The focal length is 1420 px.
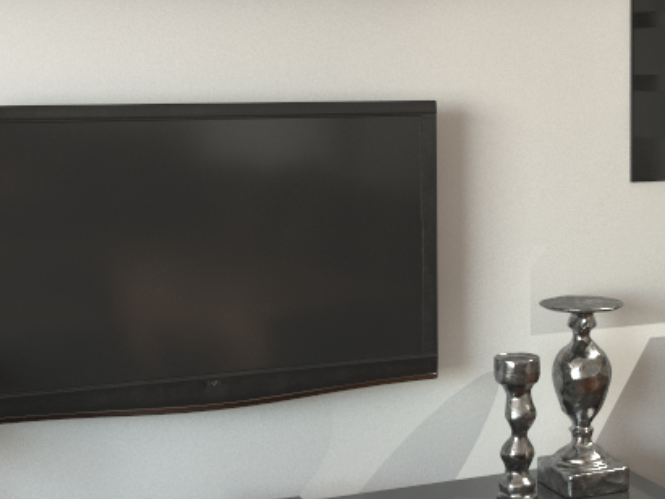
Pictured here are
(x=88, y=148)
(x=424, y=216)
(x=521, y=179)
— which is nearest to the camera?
(x=88, y=148)

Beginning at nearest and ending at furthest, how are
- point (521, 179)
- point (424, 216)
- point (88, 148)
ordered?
point (88, 148), point (424, 216), point (521, 179)

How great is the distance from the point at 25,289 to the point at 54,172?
0.26 meters

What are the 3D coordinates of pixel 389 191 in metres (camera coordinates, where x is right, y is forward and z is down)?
(0.14, 3.48, -0.14)

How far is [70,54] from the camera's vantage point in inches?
132

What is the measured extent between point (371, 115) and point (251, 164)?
31 cm

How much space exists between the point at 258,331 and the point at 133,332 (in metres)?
0.29

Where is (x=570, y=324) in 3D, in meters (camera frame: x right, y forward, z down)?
(0.61, 3.62, 0.19)

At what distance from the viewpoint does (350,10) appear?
3544 mm

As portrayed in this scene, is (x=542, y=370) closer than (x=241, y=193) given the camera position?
No

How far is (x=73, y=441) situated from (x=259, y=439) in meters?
0.44

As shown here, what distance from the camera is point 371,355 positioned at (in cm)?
352

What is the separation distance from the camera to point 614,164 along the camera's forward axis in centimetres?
382

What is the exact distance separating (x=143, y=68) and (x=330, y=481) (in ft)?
3.71

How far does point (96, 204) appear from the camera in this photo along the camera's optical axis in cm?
328

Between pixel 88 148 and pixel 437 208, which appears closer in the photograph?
pixel 88 148

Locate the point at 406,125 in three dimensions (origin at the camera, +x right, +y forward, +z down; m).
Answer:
(0.18, 3.48, -0.30)

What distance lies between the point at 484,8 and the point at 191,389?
3.96 ft

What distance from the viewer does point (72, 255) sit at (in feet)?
10.8

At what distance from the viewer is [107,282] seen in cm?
331

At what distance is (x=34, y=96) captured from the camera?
3346 millimetres

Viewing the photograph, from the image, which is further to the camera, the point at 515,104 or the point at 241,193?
the point at 515,104

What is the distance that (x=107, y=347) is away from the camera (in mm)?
3329
